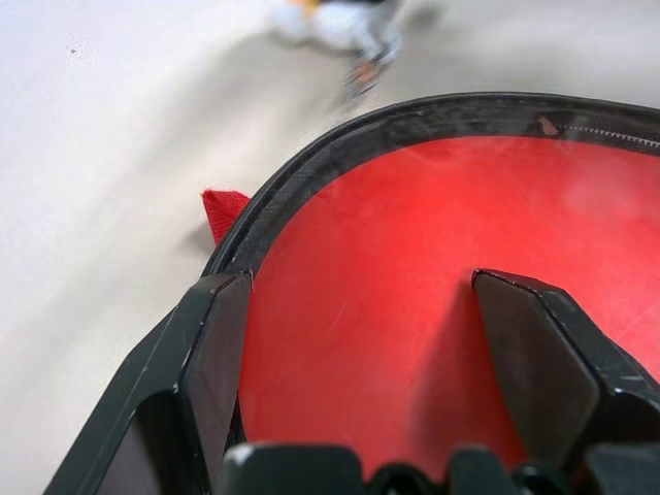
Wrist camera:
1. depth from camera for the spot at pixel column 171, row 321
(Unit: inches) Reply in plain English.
Roughly 2.8 in from the viewpoint.
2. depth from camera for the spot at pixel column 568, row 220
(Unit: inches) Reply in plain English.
Roughly 4.6 in from the viewpoint.
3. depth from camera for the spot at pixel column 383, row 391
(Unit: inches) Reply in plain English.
Roughly 3.7 in from the viewpoint.
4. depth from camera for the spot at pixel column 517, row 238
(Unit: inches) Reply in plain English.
Roughly 4.5 in from the viewpoint.
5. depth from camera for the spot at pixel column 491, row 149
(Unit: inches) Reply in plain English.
Roughly 5.2 in from the viewpoint.
